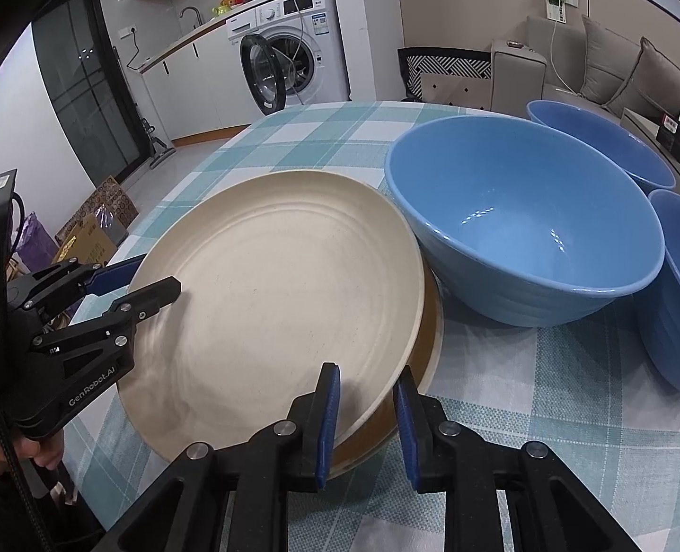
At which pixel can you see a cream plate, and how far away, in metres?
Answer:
<276, 297>, 0.17m
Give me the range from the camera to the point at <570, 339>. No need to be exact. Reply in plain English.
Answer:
Roughly 0.14m from the viewpoint.
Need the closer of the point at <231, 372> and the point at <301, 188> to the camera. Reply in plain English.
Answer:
The point at <231, 372> is closer to the camera.
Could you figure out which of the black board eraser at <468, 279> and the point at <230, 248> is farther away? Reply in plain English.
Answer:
This image doesn't seem to have a black board eraser in it.
